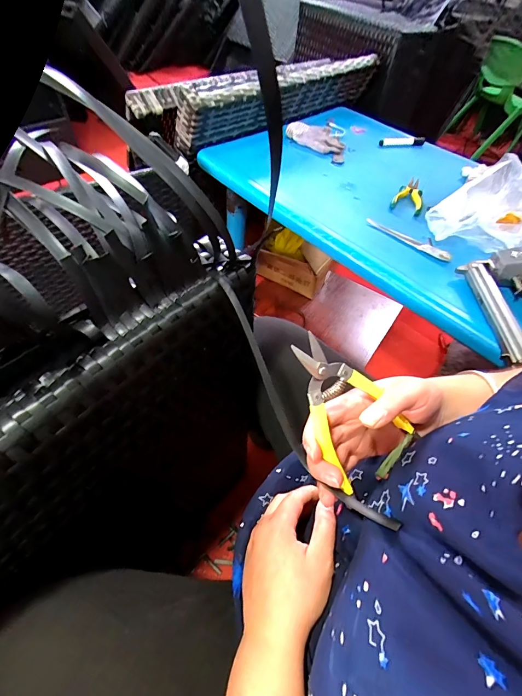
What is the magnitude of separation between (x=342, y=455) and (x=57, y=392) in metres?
0.24

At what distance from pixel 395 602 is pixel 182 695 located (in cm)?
23.4

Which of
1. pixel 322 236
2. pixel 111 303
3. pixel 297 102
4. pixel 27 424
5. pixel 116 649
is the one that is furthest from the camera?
pixel 297 102

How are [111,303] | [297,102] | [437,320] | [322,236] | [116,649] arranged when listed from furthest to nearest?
[297,102], [322,236], [437,320], [116,649], [111,303]

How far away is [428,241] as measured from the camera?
71.8cm

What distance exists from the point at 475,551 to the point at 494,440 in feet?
0.25

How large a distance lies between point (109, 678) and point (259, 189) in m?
0.86

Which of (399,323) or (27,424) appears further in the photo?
(399,323)

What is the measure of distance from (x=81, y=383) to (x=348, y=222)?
2.151ft

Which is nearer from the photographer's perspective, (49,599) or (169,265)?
(169,265)

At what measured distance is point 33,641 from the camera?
30.1 centimetres

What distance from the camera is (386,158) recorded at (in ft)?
3.14

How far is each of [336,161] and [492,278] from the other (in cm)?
54.8

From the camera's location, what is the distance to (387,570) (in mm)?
199

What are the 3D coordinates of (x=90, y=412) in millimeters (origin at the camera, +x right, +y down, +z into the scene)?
(-129, 48, 253)

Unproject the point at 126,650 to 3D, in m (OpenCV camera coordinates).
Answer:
(-0.118, 0.266, 0.296)

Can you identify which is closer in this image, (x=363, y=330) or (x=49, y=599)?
(x=49, y=599)

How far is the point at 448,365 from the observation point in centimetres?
97.5

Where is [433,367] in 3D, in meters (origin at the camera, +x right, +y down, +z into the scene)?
(0.591, 0.066, 1.151)

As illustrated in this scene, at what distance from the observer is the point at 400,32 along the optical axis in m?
1.08

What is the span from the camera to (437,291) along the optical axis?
24.34 inches

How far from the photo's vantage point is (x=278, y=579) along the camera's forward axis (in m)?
0.26

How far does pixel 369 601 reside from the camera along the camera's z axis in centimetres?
19.1
